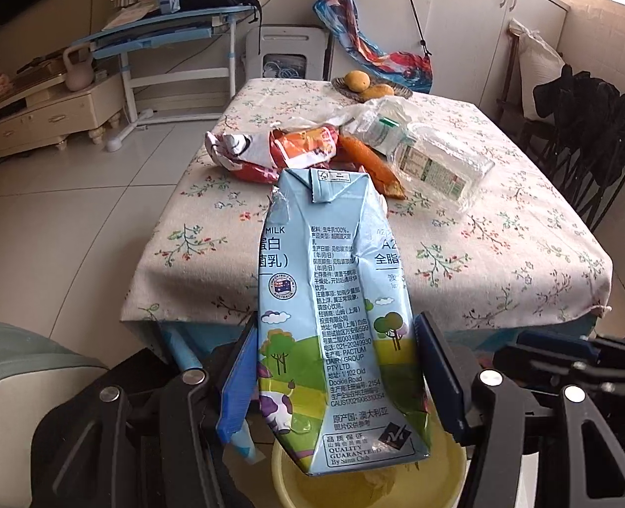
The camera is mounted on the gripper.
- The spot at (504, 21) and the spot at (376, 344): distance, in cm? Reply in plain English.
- The spot at (504, 21) and the spot at (376, 344) sit about 165.3 cm from each other.
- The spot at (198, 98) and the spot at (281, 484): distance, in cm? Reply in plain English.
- The spot at (198, 98) and the spot at (281, 484) sit about 170.9 cm from each other.
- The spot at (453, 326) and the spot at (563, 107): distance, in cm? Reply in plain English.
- The spot at (453, 326) and the spot at (563, 107) sit about 117.4 cm from each other.
